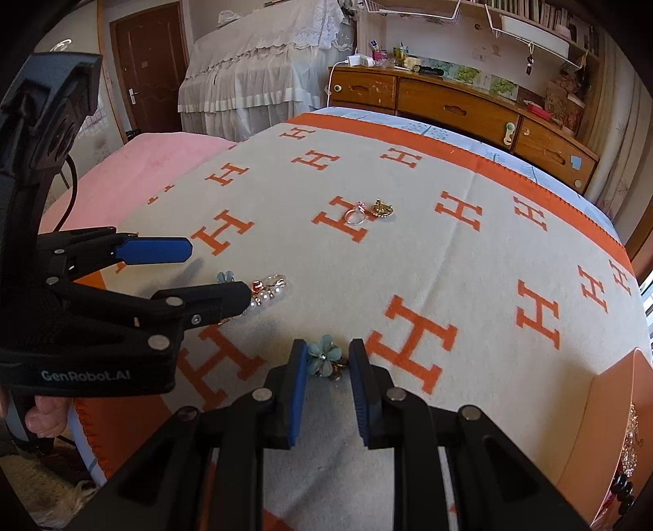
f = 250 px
depth reading for the cream blanket @ (429, 253) - 17.1 centimeters
depth reading for the small blue flower charm @ (323, 358) - 12.0 centimeters
depth reading for pixel (483, 318) - 13.6 centimeters
depth reading for pixel (197, 223) - 20.9 centimeters
depth reading for pixel (403, 242) - 17.9 centimeters
depth reading for pixel (507, 268) - 16.0 centimeters
